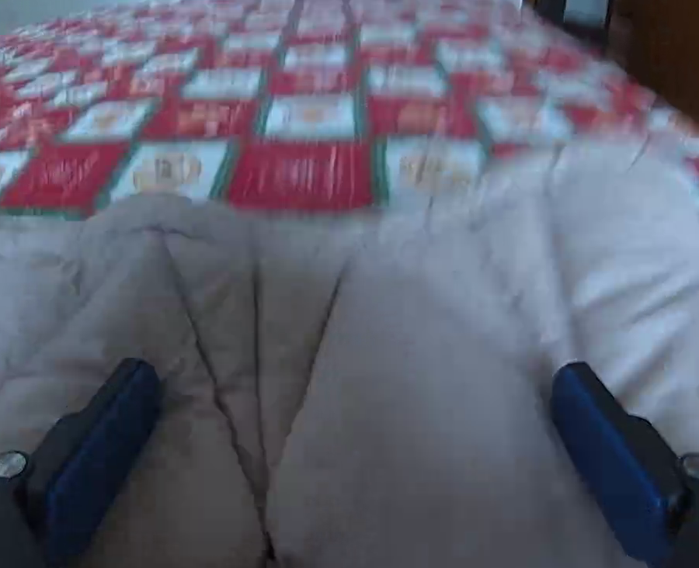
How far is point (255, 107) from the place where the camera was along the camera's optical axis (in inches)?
16.17

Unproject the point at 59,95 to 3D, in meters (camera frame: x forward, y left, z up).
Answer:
(0.476, 0.362, 0.222)

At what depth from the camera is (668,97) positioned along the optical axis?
6.111 feet

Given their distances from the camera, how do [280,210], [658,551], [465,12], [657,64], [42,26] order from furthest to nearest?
1. [657,64]
2. [42,26]
3. [465,12]
4. [280,210]
5. [658,551]

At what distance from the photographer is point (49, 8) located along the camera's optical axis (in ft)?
5.358

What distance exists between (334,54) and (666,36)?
2219 millimetres

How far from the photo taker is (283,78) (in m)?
0.472

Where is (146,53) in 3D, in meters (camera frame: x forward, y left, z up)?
(0.585, 0.297, 0.325)

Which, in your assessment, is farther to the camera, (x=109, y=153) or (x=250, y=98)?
(x=250, y=98)

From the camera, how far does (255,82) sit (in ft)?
1.518

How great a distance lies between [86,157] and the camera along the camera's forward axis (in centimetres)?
33.9

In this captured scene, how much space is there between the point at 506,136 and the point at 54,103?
0.498 metres

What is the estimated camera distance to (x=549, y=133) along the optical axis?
374 mm

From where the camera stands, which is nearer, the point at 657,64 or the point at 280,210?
the point at 280,210

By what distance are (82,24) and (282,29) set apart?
1.926ft

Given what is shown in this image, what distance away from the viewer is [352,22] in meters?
0.683

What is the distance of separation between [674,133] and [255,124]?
0.417 meters

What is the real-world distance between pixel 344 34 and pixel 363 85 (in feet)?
0.748

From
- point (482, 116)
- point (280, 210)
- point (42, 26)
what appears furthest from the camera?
point (42, 26)

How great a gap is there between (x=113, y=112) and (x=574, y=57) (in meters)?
0.599

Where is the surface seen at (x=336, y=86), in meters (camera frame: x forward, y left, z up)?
(0.450, 0.013, 0.198)

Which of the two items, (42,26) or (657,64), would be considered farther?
(657,64)

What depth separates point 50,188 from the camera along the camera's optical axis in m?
0.309
